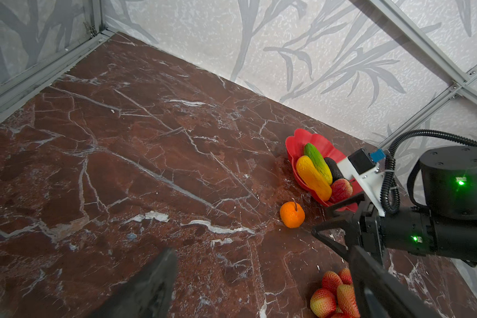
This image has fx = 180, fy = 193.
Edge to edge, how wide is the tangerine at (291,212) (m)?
Around 0.05 metres, I'd say.
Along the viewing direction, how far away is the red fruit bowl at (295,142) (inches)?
Estimated at 21 inches.
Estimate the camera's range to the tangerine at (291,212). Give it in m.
Depth: 0.36 metres.
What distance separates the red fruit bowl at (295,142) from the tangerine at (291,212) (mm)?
roughly 215 millimetres
